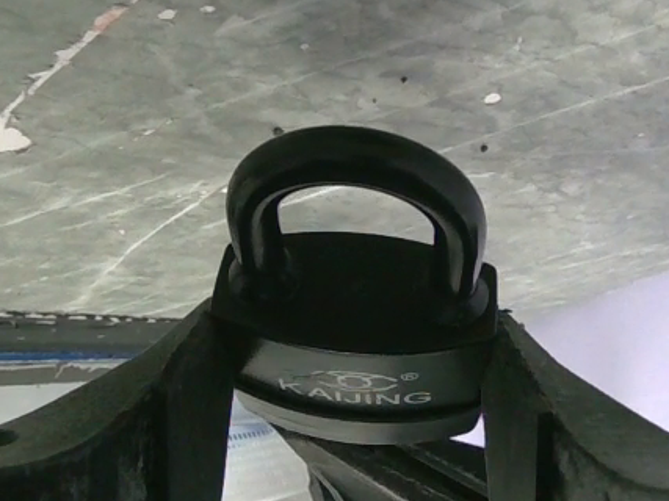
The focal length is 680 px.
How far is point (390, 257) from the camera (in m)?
0.137
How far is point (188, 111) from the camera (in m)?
0.187
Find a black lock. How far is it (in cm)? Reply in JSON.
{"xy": [354, 313], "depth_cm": 13.0}
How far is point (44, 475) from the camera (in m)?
0.061
